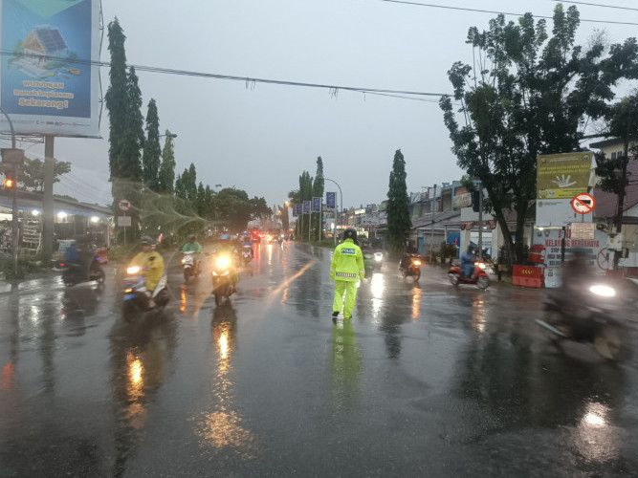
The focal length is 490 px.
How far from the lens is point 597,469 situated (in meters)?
3.73

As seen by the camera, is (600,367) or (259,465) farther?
(600,367)

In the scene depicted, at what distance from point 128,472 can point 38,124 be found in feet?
78.7

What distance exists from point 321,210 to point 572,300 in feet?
209

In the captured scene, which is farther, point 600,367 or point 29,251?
point 29,251

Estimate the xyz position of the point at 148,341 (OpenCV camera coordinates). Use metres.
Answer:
(-2.72, 1.65, 7.90)

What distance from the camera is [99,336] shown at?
830 cm

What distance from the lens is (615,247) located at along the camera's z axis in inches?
742

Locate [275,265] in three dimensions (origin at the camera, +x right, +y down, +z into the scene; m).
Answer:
(-2.38, 1.43, 26.75)

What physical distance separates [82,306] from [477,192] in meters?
18.3

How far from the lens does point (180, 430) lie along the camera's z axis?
435cm

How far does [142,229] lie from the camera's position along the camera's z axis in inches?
1438

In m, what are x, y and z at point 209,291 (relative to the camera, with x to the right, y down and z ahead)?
(-3.31, 1.57, 14.85)

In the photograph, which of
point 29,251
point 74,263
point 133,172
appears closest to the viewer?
point 74,263

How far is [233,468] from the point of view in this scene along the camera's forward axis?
3650 millimetres

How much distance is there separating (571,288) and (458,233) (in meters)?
30.2

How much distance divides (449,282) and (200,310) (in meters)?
11.4

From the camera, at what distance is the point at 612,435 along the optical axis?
14.5 ft

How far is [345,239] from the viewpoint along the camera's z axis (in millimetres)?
10399

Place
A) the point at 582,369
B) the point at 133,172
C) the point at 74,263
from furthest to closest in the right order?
the point at 133,172 > the point at 74,263 > the point at 582,369

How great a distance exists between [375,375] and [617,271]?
1759 centimetres

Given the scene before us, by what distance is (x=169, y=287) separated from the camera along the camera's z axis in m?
15.8

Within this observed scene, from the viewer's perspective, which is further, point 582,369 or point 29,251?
point 29,251
